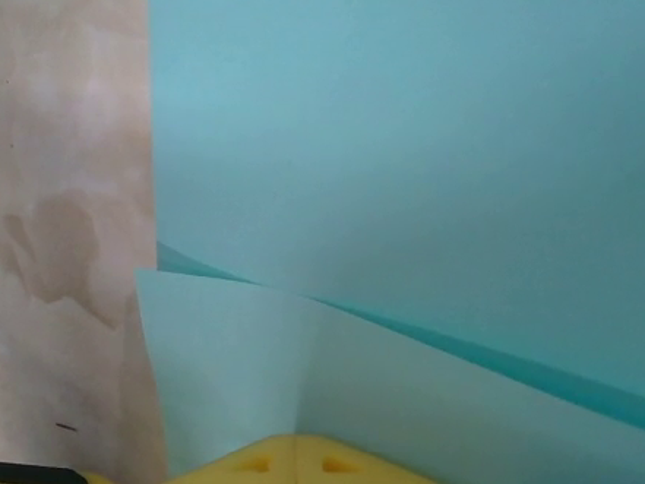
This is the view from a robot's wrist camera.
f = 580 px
What depth would a depth sensor at the camera report for the paper at (487, 110) (centimetres)? Reply in plain English.
Answer: The photo places the paper at (487, 110) at a depth of 6.7 centimeters.
Using depth, how far is the surface at (579, 396) from the surface at (544, 380) (centimetres)? Reply in plain English.
Answer: Straight-line distance, the surface at (579, 396) to the surface at (544, 380): 0.4 centimeters.
How much distance separates the camera from the surface at (579, 396) (centimetres)? Reply in plain English.
Answer: The camera sees the surface at (579, 396) at a depth of 6.7 centimeters.
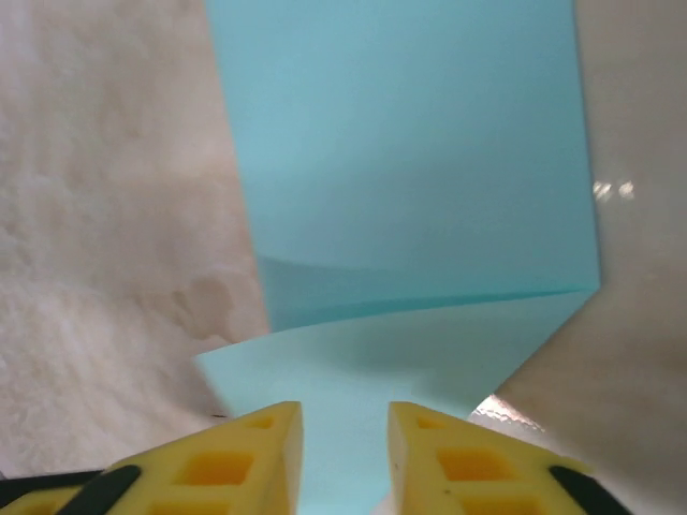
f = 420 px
What depth would a depth sensor at the camera report for the paper at (407, 193) (centimetres)? Reply in plain English.
Answer: The photo places the paper at (407, 193) at a depth of 10.2 centimeters.
Using depth, how far is the paper at (407, 193) from the surface at (361, 164) (centimetres)? Reply in plain English.
Answer: Straight-line distance, the paper at (407, 193) to the surface at (361, 164): 1.5 centimeters.
How much distance separates the camera from the surface at (129, 269) (centimetres)? Reply in plain English.
Answer: The camera sees the surface at (129, 269) at a depth of 19.3 centimeters.
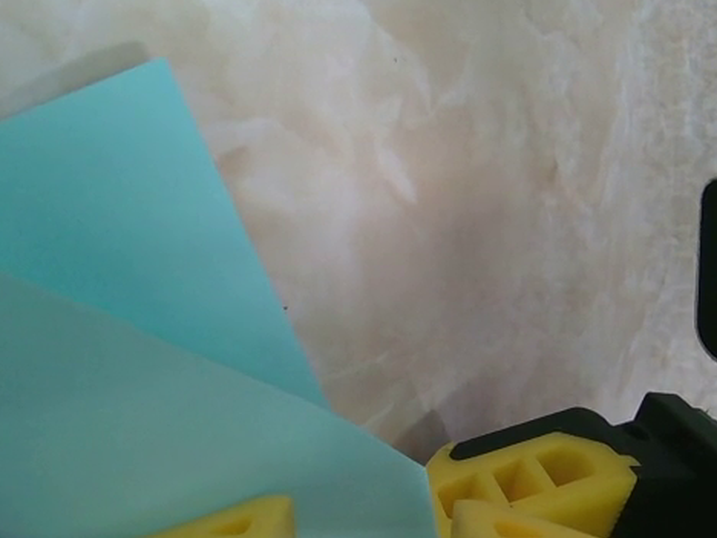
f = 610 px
What depth would a depth sensor at the camera report for the surface at (304, 184) (centimetres)? Reply in plain English.
Answer: The photo places the surface at (304, 184) at a depth of 12.1 centimeters.
Using depth, how far is the surface at (532, 69) from the surface at (524, 379) (centimetres)? Reply in plain English.
Answer: Straight-line distance, the surface at (532, 69) to the surface at (524, 379): 10.0 centimeters.
How much distance separates the camera from the surface at (524, 379) (centimetres)? Reply in plain English.
Answer: The camera sees the surface at (524, 379) at a depth of 19.3 centimeters.
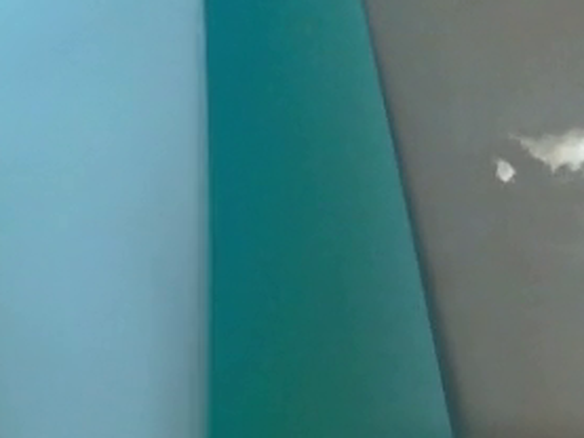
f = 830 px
What depth would a depth sensor at the camera report for the surface at (285, 390) (centimetres)? Reply in plain English.
Answer: The photo places the surface at (285, 390) at a depth of 9.3 centimeters.
Using depth, how far is the folded layers at (108, 175) from the surface at (129, 131) (centimetres)? Reply in plain English.
Answer: Straight-line distance, the folded layers at (108, 175) to the surface at (129, 131): 0.7 centimeters.
How much distance separates the camera from the surface at (391, 327) (centimetres)? Reply in plain English.
Answer: The camera sees the surface at (391, 327) at a depth of 8.4 centimeters.
